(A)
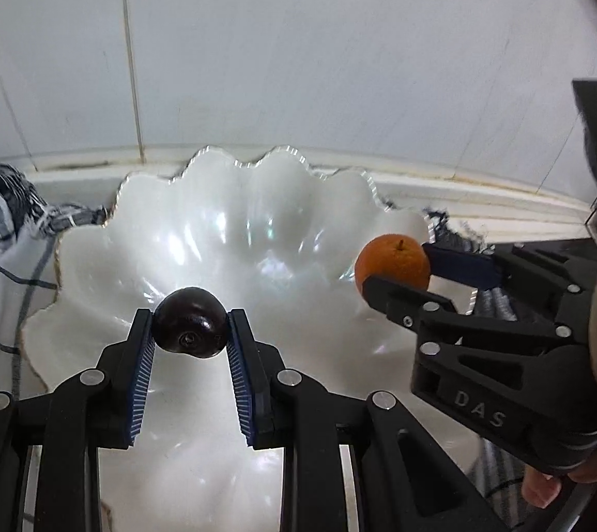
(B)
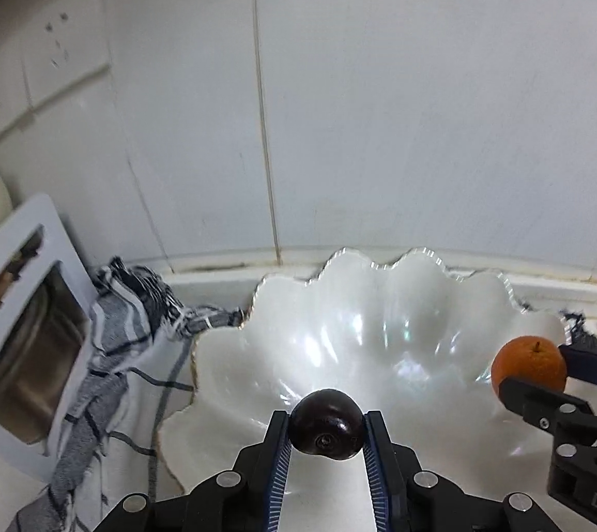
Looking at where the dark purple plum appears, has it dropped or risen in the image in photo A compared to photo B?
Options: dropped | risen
risen

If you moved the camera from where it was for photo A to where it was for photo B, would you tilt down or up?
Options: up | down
up

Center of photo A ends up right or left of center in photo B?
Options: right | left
right

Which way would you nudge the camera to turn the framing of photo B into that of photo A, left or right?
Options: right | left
right

